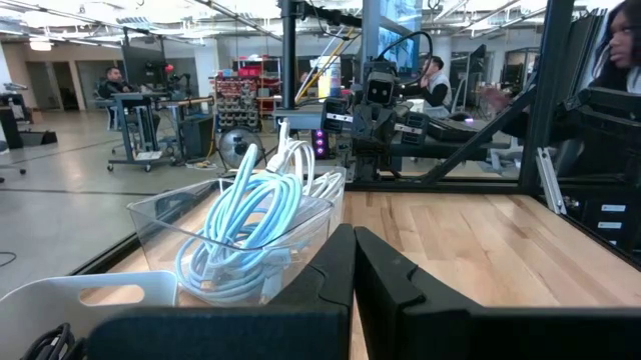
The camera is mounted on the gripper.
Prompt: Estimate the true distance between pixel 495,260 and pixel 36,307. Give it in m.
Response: 0.456 m

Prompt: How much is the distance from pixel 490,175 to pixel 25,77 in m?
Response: 5.752 m

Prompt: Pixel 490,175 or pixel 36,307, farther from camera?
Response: Pixel 490,175

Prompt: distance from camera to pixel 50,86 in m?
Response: 4.318 m

